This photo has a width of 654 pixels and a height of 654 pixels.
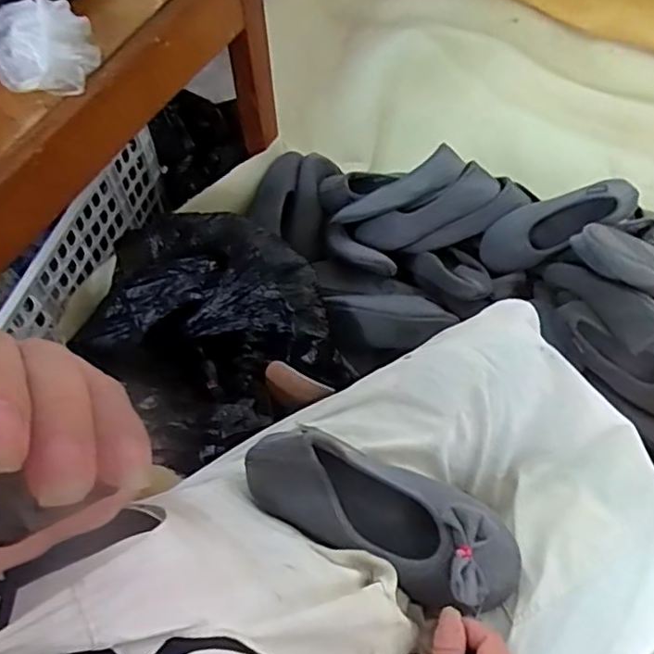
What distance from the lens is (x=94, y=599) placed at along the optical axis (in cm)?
26.8

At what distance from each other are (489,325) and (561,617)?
275 mm

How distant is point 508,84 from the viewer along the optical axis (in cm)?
129.0

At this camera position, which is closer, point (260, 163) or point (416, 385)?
point (416, 385)

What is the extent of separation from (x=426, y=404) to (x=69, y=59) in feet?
1.551

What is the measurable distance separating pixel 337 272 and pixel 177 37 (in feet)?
1.435

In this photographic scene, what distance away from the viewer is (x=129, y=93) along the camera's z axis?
0.696 meters

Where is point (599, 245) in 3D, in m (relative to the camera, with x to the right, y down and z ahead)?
(0.377, -0.112, 0.853)

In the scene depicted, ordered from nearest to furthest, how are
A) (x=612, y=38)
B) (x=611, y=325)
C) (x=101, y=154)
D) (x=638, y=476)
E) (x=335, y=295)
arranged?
(x=638, y=476)
(x=101, y=154)
(x=611, y=325)
(x=335, y=295)
(x=612, y=38)

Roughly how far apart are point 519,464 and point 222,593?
36.6 centimetres

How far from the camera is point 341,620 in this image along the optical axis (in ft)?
1.313

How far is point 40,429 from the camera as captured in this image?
0.151 m

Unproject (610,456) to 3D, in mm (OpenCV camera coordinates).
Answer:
(282, 128, 621)

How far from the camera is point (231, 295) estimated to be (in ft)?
2.895

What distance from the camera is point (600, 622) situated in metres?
0.504

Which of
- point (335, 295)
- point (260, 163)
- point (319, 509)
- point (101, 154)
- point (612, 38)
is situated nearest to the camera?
point (319, 509)

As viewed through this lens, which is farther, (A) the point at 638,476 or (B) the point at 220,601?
(A) the point at 638,476

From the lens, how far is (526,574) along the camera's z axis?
1.767ft

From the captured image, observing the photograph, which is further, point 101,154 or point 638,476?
point 101,154

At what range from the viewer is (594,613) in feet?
1.667

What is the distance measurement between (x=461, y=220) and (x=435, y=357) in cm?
44.6

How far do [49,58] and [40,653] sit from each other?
529 millimetres

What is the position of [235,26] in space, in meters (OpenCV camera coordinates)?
(-0.118, -0.390, 0.796)
